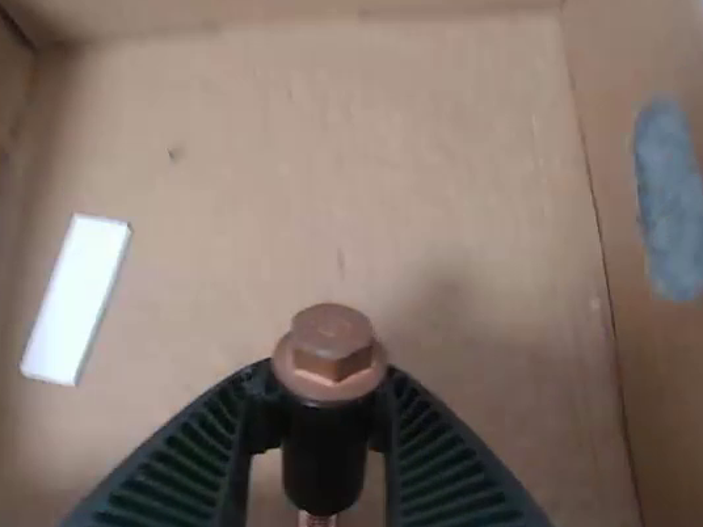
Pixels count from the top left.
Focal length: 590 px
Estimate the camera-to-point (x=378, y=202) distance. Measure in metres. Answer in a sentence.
In camera coordinates, point (x=378, y=202) has a depth of 0.186 m.
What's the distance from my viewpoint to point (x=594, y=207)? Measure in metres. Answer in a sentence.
From where the picture was taken, point (x=594, y=207) is about 0.178 m away.
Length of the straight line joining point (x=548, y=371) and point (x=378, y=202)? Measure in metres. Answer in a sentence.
Measured in 3D, the distance from point (x=548, y=371) to point (x=378, y=202) is 0.071 m.
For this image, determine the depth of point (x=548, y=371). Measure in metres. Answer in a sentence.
Looking through the camera, point (x=548, y=371) is about 0.163 m away.
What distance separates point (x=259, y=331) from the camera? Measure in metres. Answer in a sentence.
Measured from the camera, point (x=259, y=331) is 0.174 m away.
